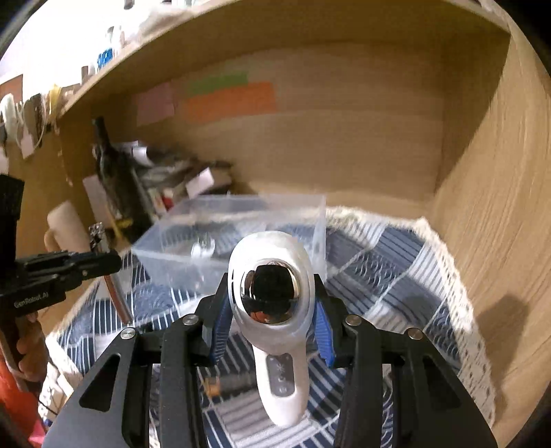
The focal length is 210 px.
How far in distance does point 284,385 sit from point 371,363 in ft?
0.266

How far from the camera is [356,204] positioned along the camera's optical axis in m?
0.395

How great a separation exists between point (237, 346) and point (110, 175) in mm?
372

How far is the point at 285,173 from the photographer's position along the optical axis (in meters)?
0.409

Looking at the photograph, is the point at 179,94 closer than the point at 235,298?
No

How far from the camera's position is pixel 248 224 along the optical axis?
0.387 meters

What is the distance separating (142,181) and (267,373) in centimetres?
41.3

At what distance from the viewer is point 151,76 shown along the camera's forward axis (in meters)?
0.302

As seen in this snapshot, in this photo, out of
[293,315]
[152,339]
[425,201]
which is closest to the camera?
[152,339]

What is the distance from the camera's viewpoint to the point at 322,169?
0.380 metres

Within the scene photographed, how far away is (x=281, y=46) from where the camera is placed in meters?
0.262

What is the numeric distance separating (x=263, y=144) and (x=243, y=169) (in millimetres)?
71

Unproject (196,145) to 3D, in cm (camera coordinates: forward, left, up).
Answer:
(43.0, 16.5, 18.4)

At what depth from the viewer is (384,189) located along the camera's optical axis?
359 millimetres

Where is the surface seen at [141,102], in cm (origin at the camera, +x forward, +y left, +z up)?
(39.6, 32.7, 31.8)

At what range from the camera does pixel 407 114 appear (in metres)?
0.266

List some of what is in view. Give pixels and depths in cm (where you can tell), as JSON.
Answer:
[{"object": "clear box", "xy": [234, 234]}, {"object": "silver tube", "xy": [118, 298]}, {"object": "tablecloth", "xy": [396, 275], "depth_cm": 25.2}]

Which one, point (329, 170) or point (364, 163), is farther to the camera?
point (329, 170)
